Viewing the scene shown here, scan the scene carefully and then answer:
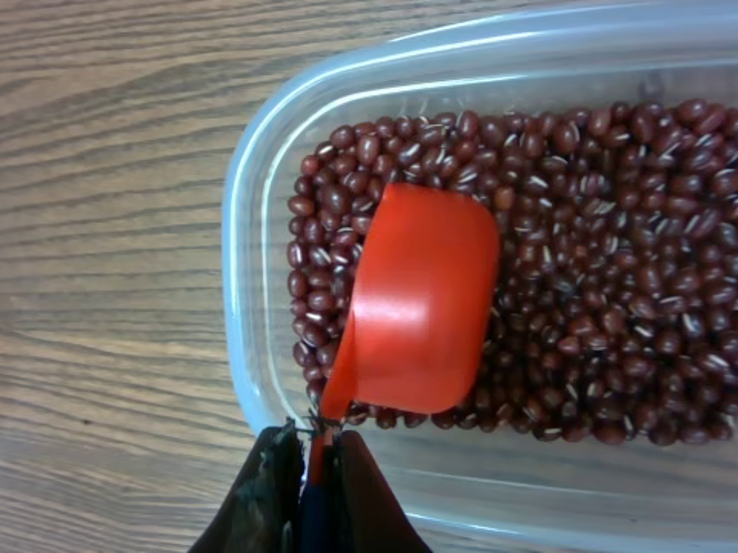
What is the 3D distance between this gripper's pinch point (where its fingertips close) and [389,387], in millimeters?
37

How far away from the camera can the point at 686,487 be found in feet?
0.60

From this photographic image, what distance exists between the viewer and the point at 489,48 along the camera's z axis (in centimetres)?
16.9

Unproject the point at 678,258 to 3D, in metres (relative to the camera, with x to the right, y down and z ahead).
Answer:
(0.083, -0.005, 0.142)

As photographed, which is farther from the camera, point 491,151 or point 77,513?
point 77,513

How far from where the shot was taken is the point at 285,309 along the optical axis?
0.635 ft

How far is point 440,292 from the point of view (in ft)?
0.41

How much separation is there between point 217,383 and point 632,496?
16.4 cm

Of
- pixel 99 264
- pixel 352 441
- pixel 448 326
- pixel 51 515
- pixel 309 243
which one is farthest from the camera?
pixel 51 515

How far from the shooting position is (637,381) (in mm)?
144

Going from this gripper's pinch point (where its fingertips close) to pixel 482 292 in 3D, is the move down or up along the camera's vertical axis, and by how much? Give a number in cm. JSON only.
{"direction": "up", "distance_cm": 3.0}

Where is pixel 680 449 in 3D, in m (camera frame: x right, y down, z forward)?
(0.106, 0.059, 0.180)

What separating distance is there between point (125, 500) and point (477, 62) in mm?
242

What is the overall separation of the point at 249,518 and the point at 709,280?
0.14m

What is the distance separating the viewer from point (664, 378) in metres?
0.14

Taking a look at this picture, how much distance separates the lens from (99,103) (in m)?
0.21

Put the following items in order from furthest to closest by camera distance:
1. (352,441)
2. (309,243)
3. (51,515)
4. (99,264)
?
1. (51,515)
2. (99,264)
3. (309,243)
4. (352,441)

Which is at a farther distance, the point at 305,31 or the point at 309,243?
the point at 305,31

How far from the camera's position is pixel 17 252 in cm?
22.3

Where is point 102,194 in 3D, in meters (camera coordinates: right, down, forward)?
(-0.118, -0.037, 0.211)

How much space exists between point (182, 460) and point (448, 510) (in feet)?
0.39

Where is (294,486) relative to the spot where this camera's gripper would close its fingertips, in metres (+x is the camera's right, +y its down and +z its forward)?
(-0.003, -0.004, -0.022)

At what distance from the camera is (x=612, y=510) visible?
187mm

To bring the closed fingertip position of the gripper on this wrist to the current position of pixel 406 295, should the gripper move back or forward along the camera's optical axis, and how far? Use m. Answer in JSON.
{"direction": "forward", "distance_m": 0.030}

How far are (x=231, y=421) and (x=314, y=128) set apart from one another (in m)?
0.13

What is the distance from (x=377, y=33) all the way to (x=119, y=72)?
0.11 meters

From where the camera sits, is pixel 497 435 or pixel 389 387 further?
pixel 497 435
